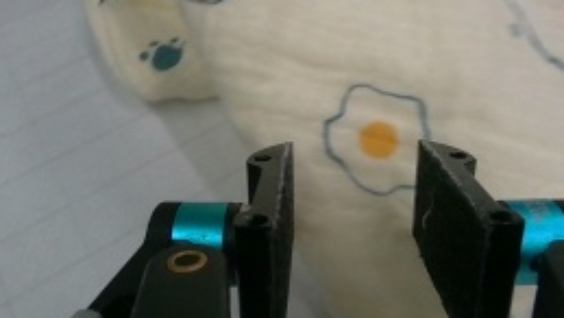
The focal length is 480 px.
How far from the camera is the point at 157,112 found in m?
0.167

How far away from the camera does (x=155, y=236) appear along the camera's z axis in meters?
0.077

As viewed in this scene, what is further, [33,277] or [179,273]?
[33,277]

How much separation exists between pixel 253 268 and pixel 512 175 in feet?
0.310

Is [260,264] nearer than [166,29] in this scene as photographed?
Yes

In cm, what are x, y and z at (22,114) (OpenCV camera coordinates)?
(-9.1, -1.6, 17.2)

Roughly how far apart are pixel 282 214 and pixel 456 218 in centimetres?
2.9

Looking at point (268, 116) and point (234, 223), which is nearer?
point (234, 223)

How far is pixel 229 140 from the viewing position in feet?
0.519

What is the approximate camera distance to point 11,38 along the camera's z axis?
0.195 metres

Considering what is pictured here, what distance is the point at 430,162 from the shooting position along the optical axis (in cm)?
9.2

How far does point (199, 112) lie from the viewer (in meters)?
0.166

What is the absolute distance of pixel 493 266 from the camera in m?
0.068

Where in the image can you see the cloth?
(369, 35)

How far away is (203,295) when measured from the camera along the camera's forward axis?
2.37 inches

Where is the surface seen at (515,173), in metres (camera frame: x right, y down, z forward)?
(0.067, 0.004, 0.133)

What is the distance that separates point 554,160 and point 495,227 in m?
0.091
